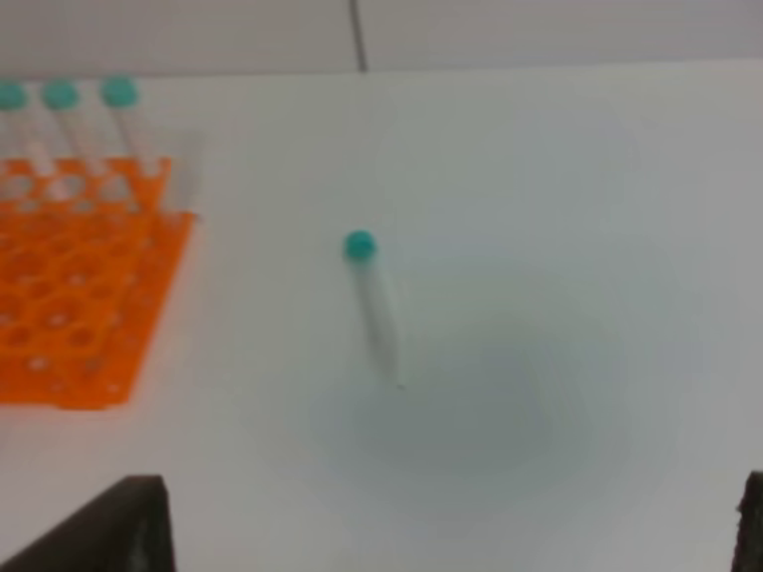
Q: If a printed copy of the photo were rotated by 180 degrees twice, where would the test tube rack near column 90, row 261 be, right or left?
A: Left.
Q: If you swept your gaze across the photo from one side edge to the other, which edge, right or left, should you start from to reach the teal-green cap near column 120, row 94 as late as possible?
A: Right.
